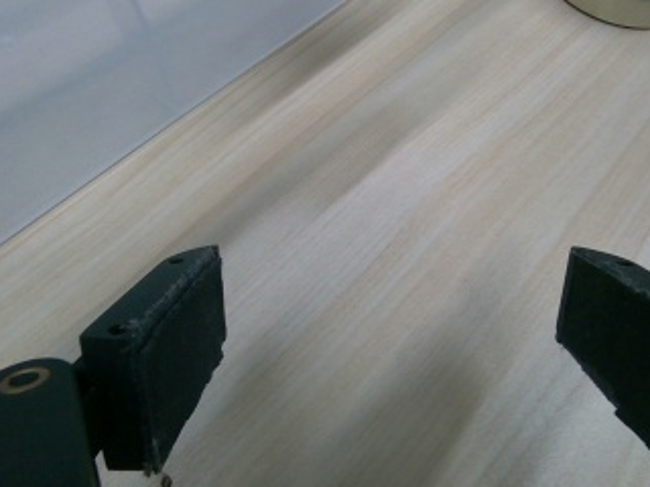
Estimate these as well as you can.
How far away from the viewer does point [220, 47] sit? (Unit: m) 0.17
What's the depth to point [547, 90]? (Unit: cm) 17
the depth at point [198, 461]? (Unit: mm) 112
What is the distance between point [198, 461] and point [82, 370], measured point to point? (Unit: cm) 6
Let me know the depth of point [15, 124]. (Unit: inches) 6
